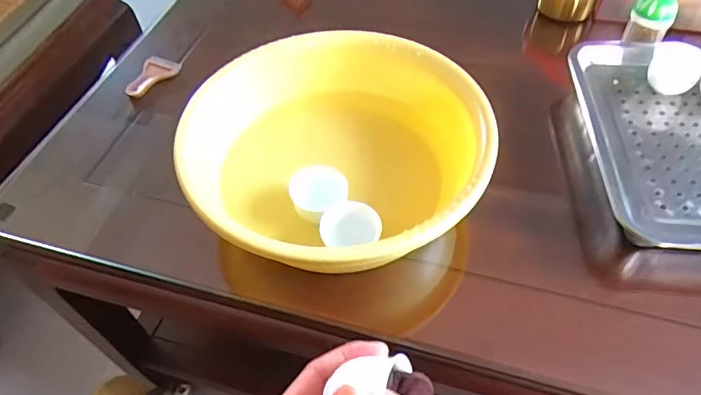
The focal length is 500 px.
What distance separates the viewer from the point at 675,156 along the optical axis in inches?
20.69

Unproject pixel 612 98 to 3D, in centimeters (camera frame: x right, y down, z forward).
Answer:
(30.2, -11.5, 58.2)

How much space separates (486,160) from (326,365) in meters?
0.241

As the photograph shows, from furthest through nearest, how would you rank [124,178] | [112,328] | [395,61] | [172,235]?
1. [112,328]
2. [172,235]
3. [124,178]
4. [395,61]

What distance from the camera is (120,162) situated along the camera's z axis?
2.070 ft

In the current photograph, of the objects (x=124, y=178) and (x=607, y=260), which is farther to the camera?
(x=124, y=178)

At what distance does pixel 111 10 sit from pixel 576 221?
45.67 inches

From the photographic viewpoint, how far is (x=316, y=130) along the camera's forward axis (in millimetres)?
544

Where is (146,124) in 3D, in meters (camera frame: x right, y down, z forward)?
(-0.266, -0.096, 0.658)

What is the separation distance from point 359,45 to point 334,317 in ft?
0.981

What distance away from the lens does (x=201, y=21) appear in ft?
2.532

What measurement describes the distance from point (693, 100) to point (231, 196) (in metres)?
0.528

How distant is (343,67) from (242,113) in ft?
0.402

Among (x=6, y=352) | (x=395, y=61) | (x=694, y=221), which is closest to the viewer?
(x=694, y=221)

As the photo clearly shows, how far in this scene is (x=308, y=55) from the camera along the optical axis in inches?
21.94

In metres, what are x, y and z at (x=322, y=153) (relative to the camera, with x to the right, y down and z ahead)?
(-0.030, -0.047, 0.541)

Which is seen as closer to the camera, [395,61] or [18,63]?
[395,61]

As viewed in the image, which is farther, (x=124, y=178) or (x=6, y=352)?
(x=6, y=352)

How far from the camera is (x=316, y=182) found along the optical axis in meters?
0.485

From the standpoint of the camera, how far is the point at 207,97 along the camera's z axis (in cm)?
51.6

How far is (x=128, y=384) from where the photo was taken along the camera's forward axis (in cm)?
80.6

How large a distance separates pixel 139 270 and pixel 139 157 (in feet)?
0.533

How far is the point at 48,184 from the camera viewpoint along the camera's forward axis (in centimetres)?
56.1
